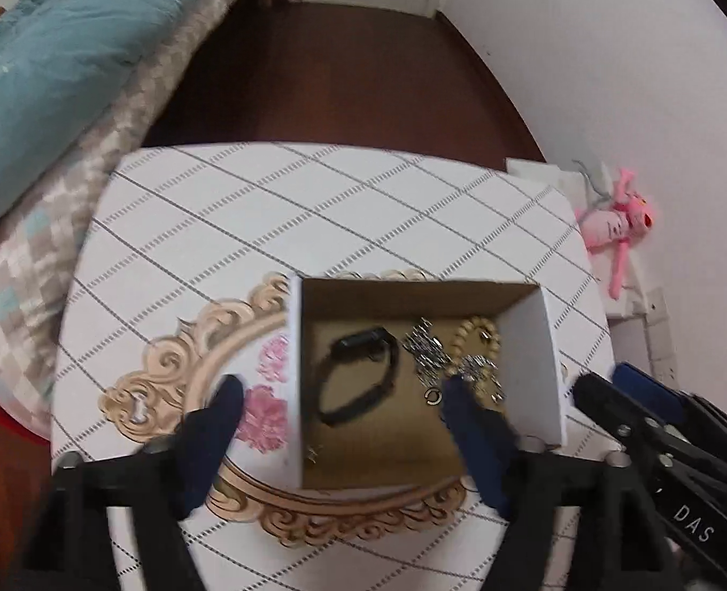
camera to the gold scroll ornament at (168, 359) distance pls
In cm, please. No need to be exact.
Depth: 21 cm.
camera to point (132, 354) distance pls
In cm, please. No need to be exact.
Depth: 21 cm.
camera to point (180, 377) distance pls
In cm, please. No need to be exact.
Depth: 21 cm.
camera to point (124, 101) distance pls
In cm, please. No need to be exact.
Depth: 30 cm.
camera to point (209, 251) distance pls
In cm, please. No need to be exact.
Depth: 25 cm.
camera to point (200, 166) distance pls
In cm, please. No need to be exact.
Depth: 28 cm.
